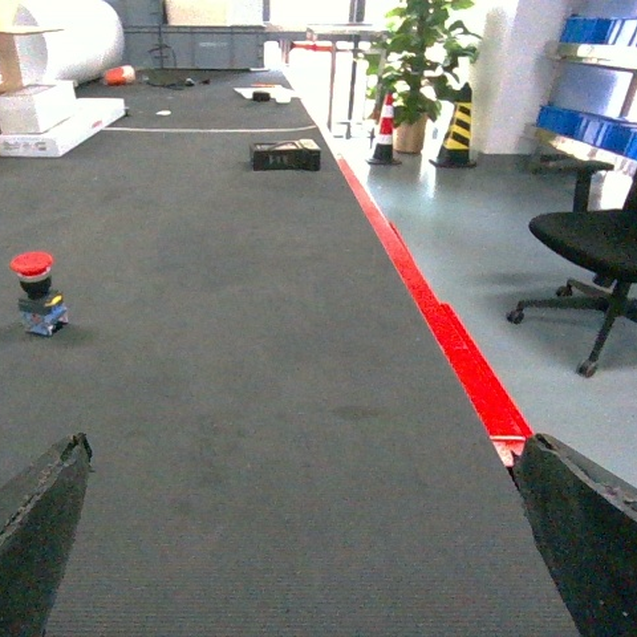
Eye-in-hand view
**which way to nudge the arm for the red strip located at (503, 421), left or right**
Right

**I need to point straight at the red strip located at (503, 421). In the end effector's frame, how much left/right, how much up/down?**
Right by 197 mm and down by 219 mm

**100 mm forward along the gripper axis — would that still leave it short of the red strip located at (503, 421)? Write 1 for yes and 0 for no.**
1

